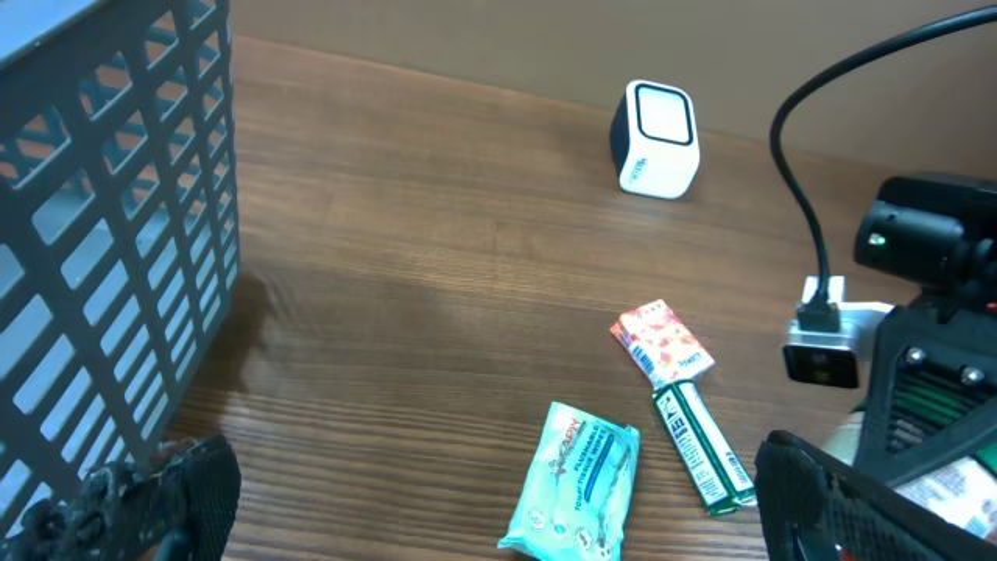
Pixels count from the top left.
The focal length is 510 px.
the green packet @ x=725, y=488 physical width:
3.4 cm
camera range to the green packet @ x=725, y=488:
35.3 cm
